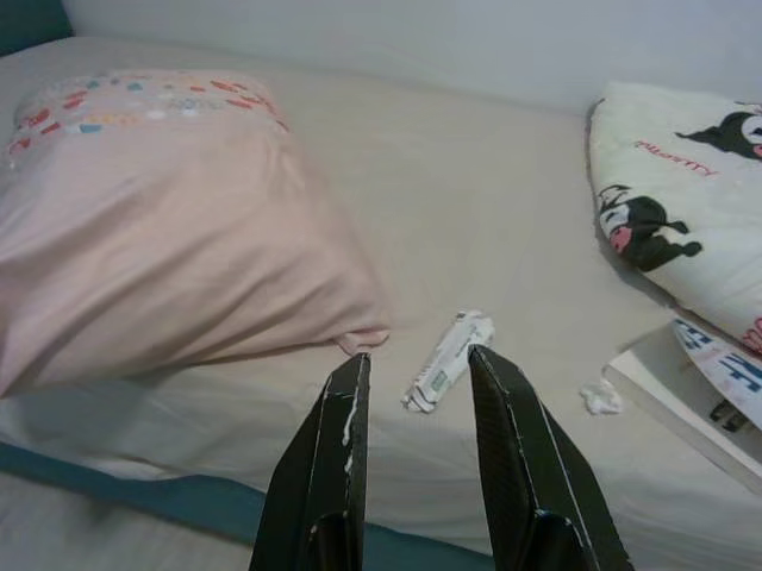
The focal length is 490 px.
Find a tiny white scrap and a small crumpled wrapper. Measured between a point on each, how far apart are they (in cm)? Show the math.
Tiny white scrap: at (600, 396), depth ~ 45.5 cm
Small crumpled wrapper: at (447, 359), depth ~ 47.8 cm
Offset across the image ~ 14.4 cm
Depth offset = 47.8 - 45.5 = 2.3 cm
Total distance = sqrt(offset across the image**2 + depth offset**2) = sqrt(14.4**2 + 2.3**2) = 14.6 cm
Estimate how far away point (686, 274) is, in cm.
53.9
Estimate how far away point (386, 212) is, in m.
0.699
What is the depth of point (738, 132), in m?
0.839
